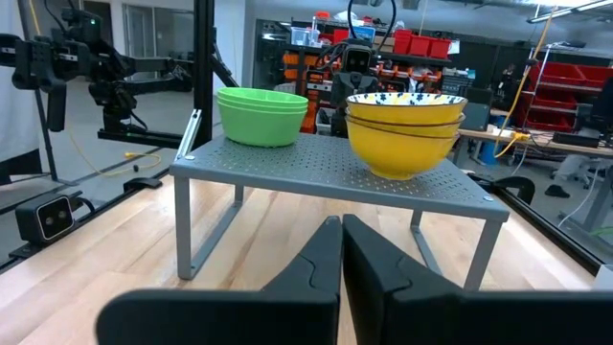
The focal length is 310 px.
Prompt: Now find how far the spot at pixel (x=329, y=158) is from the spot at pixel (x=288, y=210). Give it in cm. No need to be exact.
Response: Close to 20 cm.

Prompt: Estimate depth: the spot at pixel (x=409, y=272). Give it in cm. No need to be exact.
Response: I'd say 6 cm.

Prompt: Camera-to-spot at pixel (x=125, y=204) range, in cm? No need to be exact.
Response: Roughly 50 cm from the viewpoint.

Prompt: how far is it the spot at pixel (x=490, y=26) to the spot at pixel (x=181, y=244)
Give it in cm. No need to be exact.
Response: Just about 541 cm.

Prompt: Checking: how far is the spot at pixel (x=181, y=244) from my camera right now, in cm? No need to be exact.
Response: It's 34 cm away.

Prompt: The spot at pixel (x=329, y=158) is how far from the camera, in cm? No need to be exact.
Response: Estimated at 38 cm.

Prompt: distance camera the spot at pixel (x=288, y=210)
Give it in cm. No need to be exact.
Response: About 55 cm from the camera.

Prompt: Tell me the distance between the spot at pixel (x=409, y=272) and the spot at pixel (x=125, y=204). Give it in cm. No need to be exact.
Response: It comes to 54 cm.

